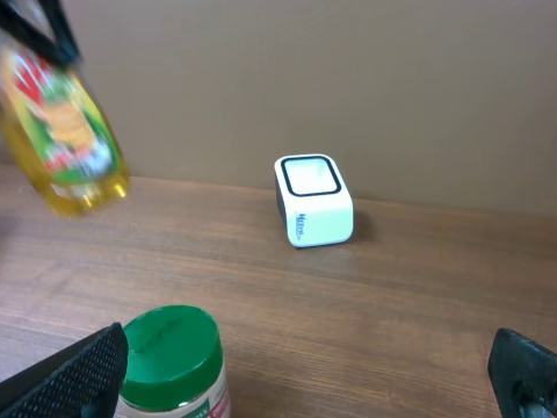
Before grasping the round labelled jar, what lateral and vertical alignment move is needed? I need it in centimetres.

Left: 6.7 cm and down: 8.8 cm.

Before grasping the bottle @ x=19, y=59, what lateral and vertical alignment move is needed? I need it in centimetres.

Left: 16.6 cm and up: 6.0 cm.

remaining gripper advance to the round labelled jar? I need it in centimetres.

6.0 cm.

